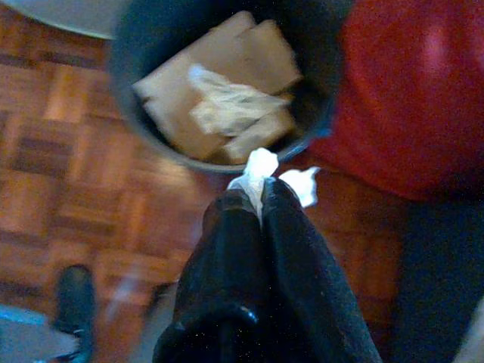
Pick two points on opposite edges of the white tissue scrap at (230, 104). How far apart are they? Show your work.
Real size ≈ 8.7 cm
Opposite edges: (219, 132), (239, 85)
Apparent size = √((239 − 219)² + (132 − 85)²) = 51 px
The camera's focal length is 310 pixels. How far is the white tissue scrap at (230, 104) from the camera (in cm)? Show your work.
Distance from the camera = focal length × real size / apparent size = 310 × 8.7 / 51 = 52.9 cm
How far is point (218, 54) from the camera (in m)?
0.502
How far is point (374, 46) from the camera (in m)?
0.351
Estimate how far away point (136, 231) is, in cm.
63.1
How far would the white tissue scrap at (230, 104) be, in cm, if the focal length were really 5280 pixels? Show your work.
Distance from the camera = focal length × real size / apparent size = 5280 × 8.7 / 51 = 900.7 cm
